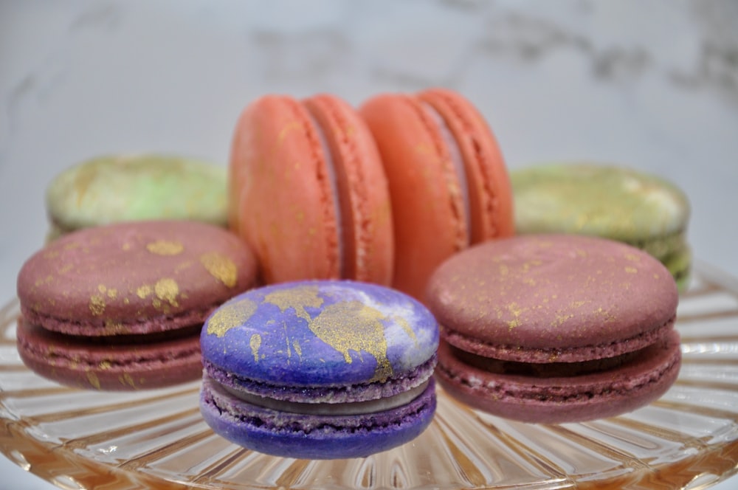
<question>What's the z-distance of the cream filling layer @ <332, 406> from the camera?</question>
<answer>19.9 centimetres</answer>
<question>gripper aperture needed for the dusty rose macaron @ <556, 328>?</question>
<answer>4.3 centimetres</answer>
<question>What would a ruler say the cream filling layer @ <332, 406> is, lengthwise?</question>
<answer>3.3 centimetres</answer>
